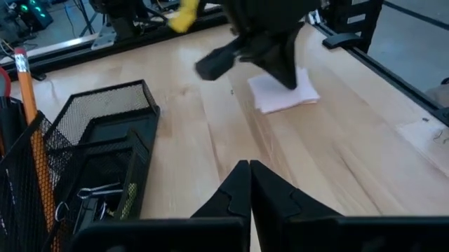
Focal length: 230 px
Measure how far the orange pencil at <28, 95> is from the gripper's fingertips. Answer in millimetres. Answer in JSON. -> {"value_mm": 193}
